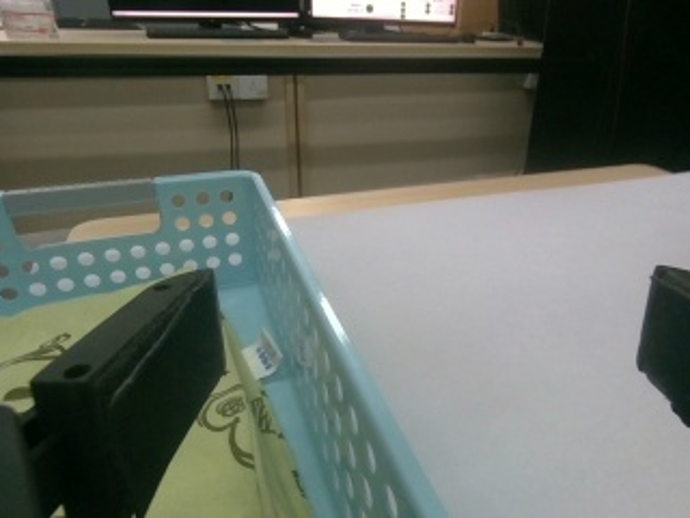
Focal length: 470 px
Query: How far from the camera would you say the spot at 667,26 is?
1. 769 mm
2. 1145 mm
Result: 2
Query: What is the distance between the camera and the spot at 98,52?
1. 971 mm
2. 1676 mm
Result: 1
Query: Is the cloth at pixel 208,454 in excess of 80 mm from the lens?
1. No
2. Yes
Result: 2
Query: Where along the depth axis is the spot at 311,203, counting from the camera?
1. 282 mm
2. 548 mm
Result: 2
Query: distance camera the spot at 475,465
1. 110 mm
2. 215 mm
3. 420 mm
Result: 2
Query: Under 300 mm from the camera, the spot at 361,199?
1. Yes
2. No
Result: 2
